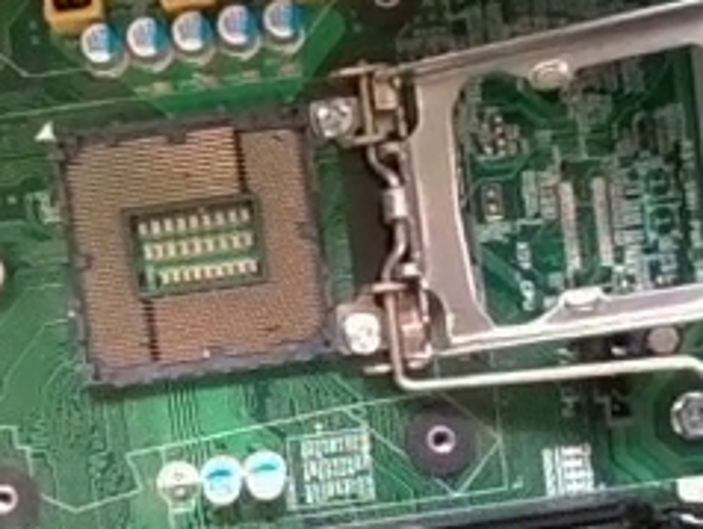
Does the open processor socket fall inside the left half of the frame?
yes

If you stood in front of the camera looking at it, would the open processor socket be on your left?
no

